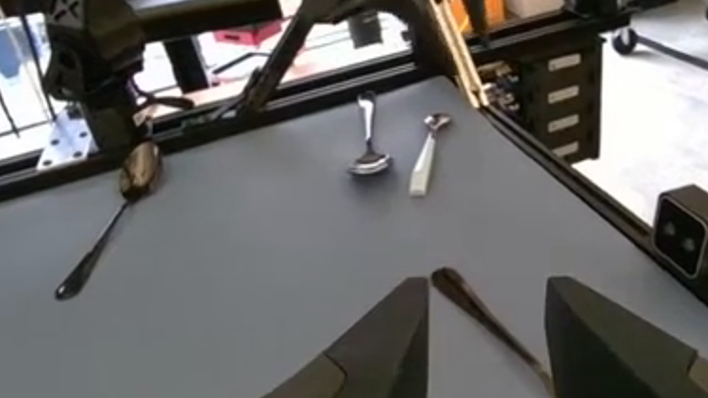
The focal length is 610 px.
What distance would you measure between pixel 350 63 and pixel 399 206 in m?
0.308

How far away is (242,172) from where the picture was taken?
61.8cm

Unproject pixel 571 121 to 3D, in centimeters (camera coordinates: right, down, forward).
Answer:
(29.6, -10.6, 80.3)

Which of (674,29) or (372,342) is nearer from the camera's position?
(372,342)

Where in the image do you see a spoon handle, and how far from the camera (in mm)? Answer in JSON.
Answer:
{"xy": [486, 319], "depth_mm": 383}

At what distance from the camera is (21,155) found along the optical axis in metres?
0.710

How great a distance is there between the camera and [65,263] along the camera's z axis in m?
0.541

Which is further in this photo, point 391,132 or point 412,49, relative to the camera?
point 412,49

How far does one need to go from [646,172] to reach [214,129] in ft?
5.317

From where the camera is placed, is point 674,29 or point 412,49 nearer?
point 412,49

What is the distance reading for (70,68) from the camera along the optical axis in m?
0.641

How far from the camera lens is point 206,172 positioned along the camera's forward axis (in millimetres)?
632

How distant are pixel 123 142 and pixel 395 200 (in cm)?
33.3

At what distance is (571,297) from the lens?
92mm

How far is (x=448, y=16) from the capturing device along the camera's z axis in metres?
0.672

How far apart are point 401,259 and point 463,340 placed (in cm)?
9.6

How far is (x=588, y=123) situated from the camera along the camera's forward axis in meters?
0.812

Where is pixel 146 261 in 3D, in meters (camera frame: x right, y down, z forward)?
(-0.166, 0.050, 0.520)
